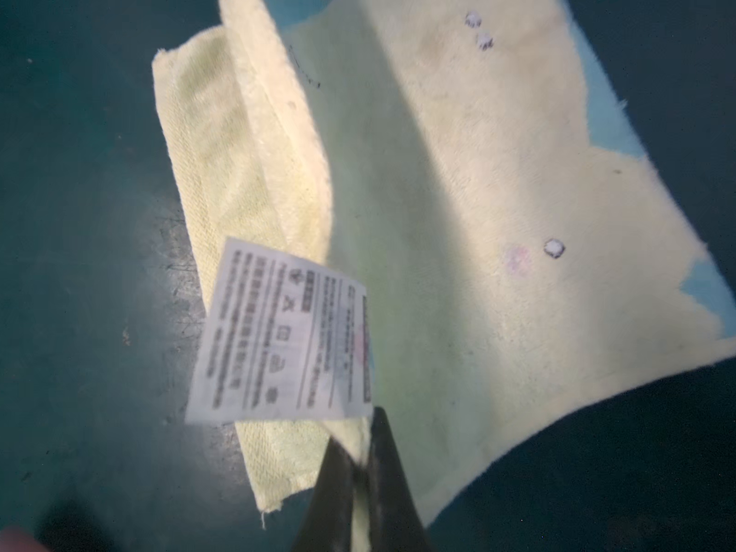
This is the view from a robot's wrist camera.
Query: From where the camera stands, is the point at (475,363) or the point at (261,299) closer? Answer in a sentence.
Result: Between the point at (261,299) and the point at (475,363), the nearer to the camera turns out to be the point at (261,299).
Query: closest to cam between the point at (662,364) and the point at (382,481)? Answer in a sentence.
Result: Looking at the point at (662,364) and the point at (382,481), the camera sits closer to the point at (382,481).
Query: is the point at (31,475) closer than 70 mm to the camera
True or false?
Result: False
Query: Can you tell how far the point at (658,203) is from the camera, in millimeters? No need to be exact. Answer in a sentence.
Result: Measured from the camera, the point at (658,203) is 167 mm away.
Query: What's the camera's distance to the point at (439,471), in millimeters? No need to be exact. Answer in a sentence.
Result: Measured from the camera, the point at (439,471) is 152 mm away.
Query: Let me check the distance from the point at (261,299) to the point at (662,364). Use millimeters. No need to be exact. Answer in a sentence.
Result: The point at (662,364) lies at a distance from the point at (261,299) of about 188 mm.
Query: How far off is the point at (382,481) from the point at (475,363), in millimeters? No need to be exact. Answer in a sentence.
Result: The estimated distance from the point at (382,481) to the point at (475,363) is 98 mm.
